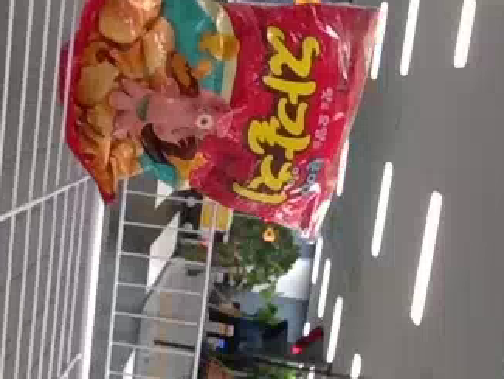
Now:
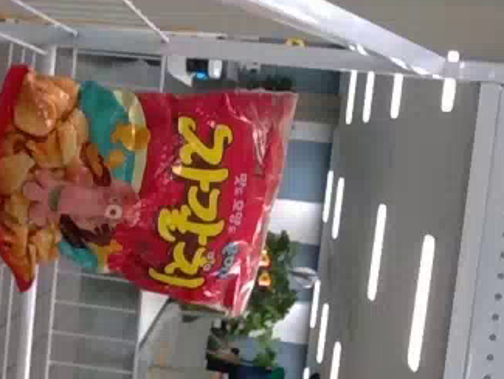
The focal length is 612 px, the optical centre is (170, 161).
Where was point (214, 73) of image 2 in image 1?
hidden
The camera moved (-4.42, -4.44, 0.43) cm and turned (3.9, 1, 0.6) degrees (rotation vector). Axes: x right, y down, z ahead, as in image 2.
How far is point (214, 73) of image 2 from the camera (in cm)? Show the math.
Match in image 1: hidden, so can't triangulate
Depth by eye ≈ 450.2 cm
